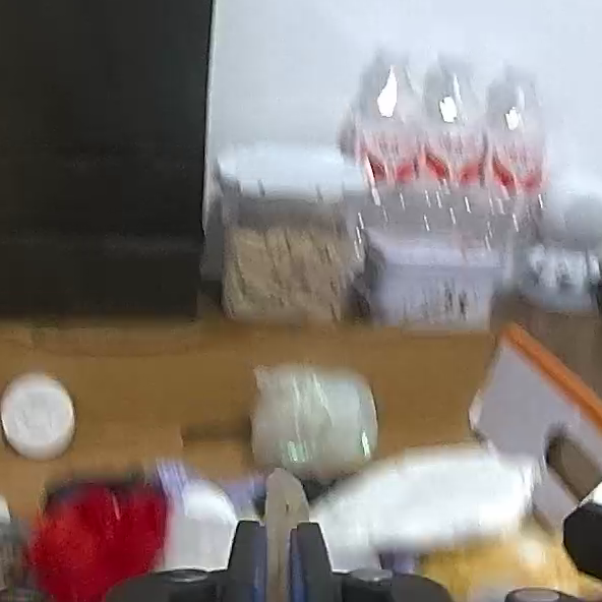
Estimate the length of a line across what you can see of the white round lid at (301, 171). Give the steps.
Real span: about 11.2 cm
Opposite edges: (217, 169), (363, 174)
Apparent span = sqrt((363 - 217)^2 + (174 - 169)^2) = 146 px
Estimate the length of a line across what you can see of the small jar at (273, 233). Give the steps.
Real span: about 10.2 cm
Opposite edges: (224, 233), (357, 233)
Apparent span = 357 - 224 = 133 px
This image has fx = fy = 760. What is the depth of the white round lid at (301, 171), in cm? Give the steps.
Distance from the camera = focal length * real span / apparent span = 760 * 11.2 / 146 = 58.3 cm
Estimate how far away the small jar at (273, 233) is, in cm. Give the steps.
Distance from the camera = focal length * real span / apparent span = 760 * 10.2 / 133 = 58.3 cm
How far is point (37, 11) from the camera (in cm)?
49.9
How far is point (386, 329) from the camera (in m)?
0.42
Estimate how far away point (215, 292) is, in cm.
63.7
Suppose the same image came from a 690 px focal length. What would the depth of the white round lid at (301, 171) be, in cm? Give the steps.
Distance from the camera = focal length * real span / apparent span = 690 * 11.2 / 146 = 52.9 cm
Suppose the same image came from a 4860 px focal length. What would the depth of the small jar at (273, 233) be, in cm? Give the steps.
Distance from the camera = focal length * real span / apparent span = 4860 * 10.2 / 133 = 372.7 cm
